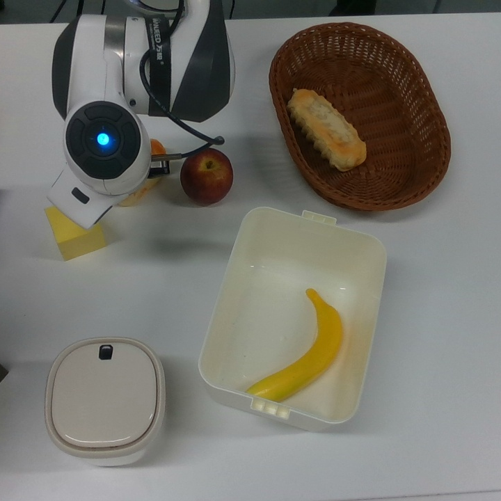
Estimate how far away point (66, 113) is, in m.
0.617
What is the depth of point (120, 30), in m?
0.604
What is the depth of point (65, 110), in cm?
61.6
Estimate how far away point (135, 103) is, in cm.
62.8
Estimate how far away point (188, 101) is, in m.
0.624
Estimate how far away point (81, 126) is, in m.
0.567
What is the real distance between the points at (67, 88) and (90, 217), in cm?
16.6
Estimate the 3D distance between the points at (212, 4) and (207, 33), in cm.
3.4
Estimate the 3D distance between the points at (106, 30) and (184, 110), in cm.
10.8
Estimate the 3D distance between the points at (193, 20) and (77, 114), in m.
0.156
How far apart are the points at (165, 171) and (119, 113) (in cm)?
26.8
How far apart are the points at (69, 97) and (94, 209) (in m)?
0.152
